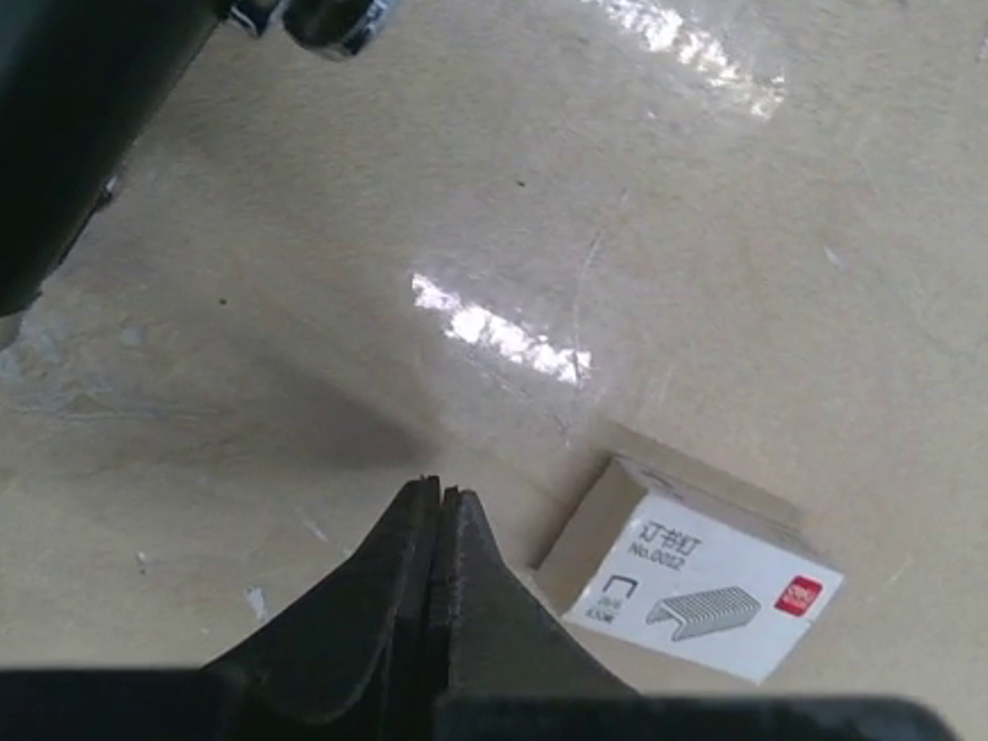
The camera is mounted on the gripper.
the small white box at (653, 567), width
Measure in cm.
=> ~3.2 centimeters.
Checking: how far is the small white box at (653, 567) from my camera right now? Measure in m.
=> ~0.165 meters.
